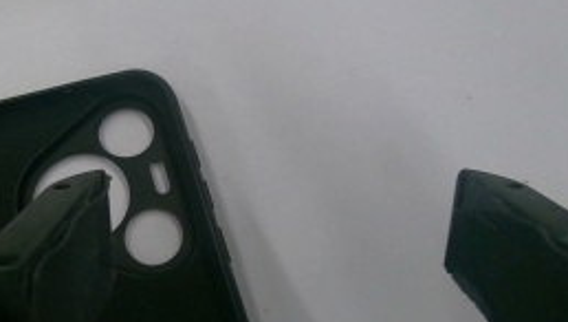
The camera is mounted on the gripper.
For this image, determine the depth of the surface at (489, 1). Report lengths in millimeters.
roughly 211 millimetres
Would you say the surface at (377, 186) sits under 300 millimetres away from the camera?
yes
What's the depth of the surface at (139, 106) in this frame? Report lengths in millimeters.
roughly 160 millimetres
